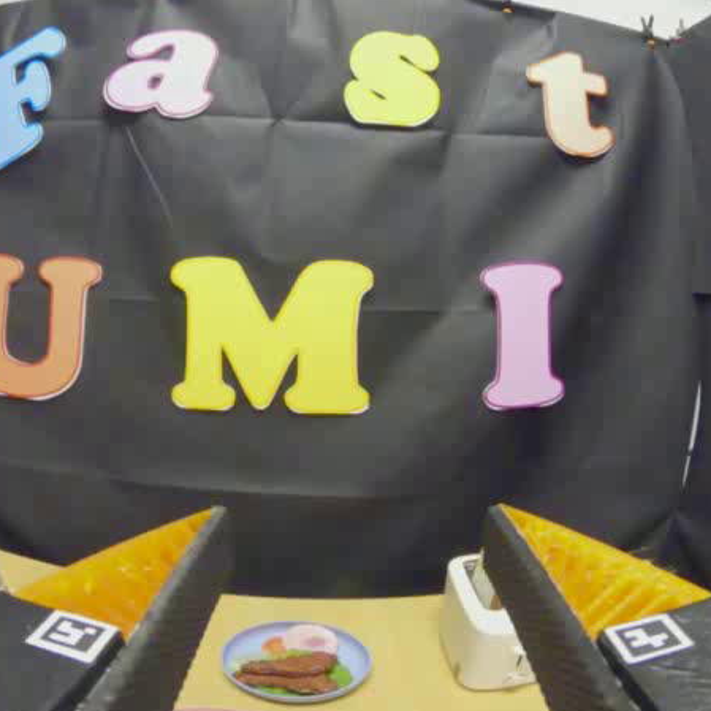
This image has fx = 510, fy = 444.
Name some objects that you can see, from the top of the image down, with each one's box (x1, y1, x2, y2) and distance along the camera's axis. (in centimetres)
1. colorful foam letter: [103, 30, 219, 119], 87.7 cm
2. colorful foam letter: [345, 32, 440, 127], 95.7 cm
3. colorful foam letter: [526, 52, 613, 158], 101.1 cm
4. colorful foam letter: [169, 257, 374, 415], 87.1 cm
5. colorful foam letter: [481, 261, 564, 410], 90.3 cm
6. white toaster: [440, 554, 535, 690], 43.3 cm

